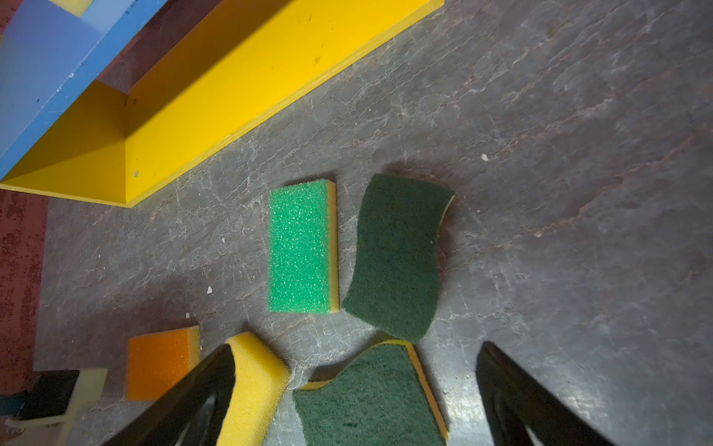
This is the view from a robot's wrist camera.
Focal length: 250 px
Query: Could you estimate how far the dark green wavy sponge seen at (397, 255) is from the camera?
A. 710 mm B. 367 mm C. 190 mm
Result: C
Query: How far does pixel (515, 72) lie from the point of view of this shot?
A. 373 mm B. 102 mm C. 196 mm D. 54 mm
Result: C
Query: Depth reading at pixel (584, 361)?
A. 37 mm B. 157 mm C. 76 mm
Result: B
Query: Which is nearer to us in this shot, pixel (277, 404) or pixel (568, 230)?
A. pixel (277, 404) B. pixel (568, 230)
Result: B
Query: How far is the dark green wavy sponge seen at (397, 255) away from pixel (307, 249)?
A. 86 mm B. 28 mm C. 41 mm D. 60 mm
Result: A
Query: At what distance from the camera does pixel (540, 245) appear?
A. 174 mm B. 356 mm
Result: A
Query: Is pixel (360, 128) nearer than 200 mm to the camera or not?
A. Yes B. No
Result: B
